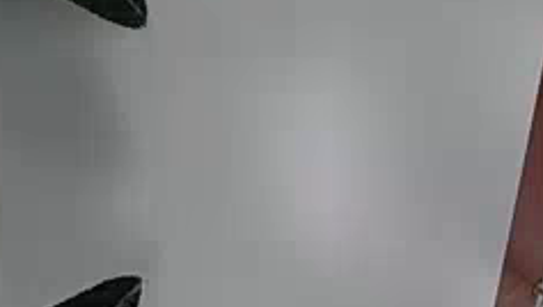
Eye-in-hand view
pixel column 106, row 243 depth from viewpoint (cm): 21.6
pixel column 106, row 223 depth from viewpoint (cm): 21.3
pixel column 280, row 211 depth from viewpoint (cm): 27.0
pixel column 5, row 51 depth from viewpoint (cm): 16.9
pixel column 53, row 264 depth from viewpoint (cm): 20.7
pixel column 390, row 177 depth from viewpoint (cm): 31.7
